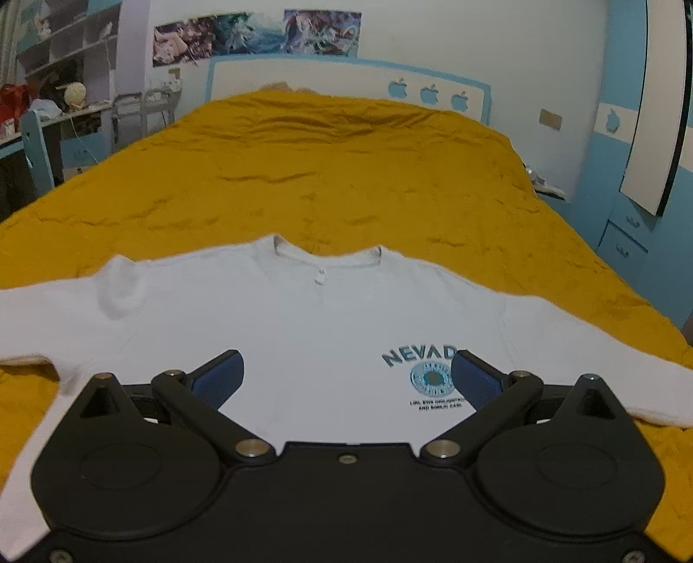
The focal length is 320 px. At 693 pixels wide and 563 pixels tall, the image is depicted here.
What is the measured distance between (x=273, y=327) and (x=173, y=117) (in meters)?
1.696

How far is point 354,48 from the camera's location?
1.368 m

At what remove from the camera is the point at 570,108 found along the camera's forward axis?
1427 mm

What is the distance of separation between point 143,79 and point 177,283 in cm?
188.5

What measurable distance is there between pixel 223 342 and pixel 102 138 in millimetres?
1668

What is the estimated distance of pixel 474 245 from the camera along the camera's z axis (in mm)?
552

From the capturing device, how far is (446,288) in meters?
0.413

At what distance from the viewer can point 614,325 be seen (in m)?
0.382

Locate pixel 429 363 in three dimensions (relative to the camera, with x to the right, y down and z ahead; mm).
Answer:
(82, 84, 305)

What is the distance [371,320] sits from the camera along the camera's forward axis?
1.164ft

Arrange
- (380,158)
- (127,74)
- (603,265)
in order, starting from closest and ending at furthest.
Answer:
(603,265), (380,158), (127,74)

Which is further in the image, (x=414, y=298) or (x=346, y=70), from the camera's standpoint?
(x=346, y=70)

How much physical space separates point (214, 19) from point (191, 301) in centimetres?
181.2

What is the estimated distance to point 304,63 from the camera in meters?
1.385

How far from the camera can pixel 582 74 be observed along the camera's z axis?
1288mm

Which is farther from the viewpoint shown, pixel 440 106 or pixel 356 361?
pixel 440 106

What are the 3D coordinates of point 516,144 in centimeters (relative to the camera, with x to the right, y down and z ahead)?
(99.9, -79.3, 159.4)

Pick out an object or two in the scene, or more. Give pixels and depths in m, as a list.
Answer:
- mustard-yellow bed cover (347, 173): 0.892 m
- white long-sleeved shirt (303, 329): 0.331 m
